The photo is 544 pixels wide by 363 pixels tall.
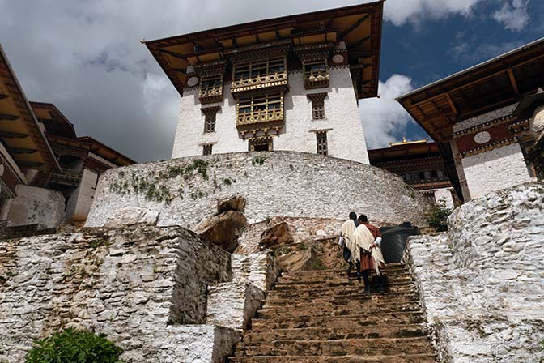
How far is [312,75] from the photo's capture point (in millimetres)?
25484

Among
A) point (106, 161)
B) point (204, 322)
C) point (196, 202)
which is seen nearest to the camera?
point (204, 322)

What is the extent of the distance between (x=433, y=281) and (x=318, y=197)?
12137 millimetres

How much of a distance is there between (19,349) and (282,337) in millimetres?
4321

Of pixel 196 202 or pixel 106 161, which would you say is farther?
pixel 106 161

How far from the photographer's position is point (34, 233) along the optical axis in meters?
8.29

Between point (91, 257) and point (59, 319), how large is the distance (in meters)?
1.09

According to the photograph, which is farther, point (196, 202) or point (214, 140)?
point (214, 140)

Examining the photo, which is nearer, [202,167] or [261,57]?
[202,167]

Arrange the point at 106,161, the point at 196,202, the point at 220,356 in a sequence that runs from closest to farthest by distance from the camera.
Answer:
the point at 220,356 < the point at 196,202 < the point at 106,161

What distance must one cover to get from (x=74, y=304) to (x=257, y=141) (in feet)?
63.7

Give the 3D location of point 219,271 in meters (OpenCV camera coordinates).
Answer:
(-1.01, 1.73, 7.22)

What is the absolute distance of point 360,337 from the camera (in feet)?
18.3

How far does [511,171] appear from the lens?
12398 mm

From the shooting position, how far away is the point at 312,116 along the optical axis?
25109 mm

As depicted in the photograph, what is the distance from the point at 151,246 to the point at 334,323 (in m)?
3.26

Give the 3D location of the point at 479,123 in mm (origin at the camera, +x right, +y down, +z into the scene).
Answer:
(7486, -2087, 13445)

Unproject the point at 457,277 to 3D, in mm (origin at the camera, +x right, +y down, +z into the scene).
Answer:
(2907, 1501, 5836)

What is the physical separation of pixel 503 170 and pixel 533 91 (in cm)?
275

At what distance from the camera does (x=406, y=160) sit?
29891mm

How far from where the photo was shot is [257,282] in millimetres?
7594

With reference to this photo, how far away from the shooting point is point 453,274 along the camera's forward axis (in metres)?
5.89

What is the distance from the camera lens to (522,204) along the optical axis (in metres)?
5.41
